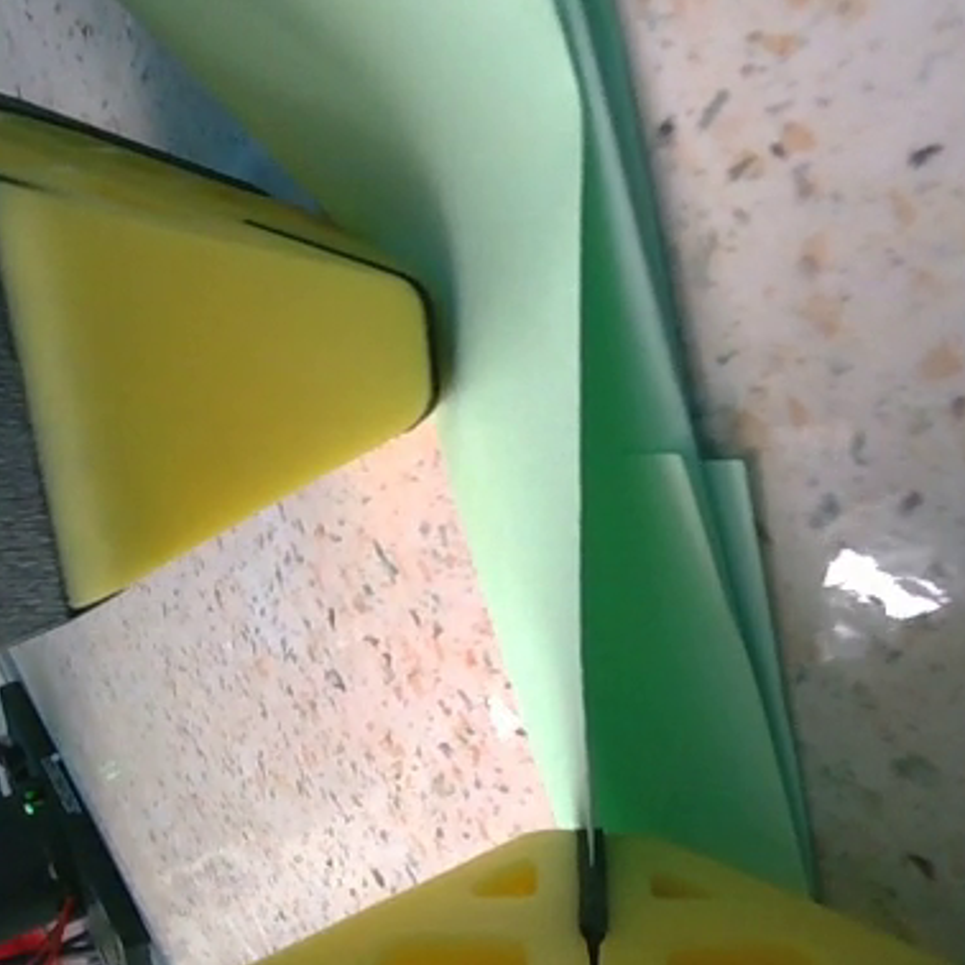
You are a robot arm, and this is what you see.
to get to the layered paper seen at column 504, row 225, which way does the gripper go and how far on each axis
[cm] Left 0.9 cm, up 5.5 cm and forward 2.7 cm.
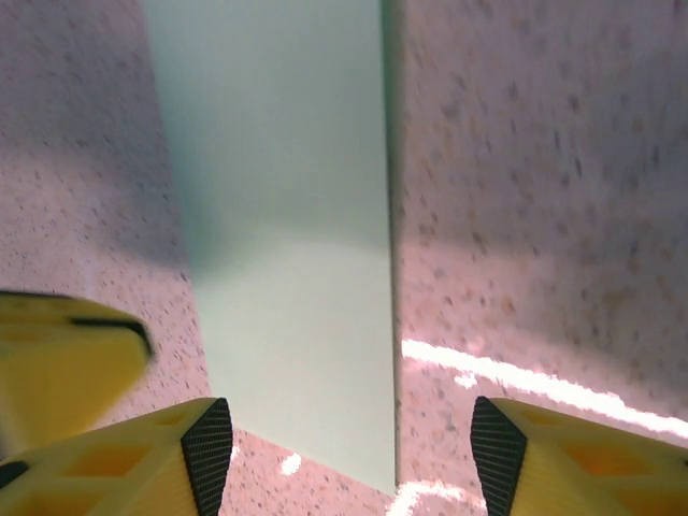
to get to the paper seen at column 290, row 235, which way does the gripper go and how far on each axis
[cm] Left 2.1 cm, up 1.5 cm and forward 6.8 cm.
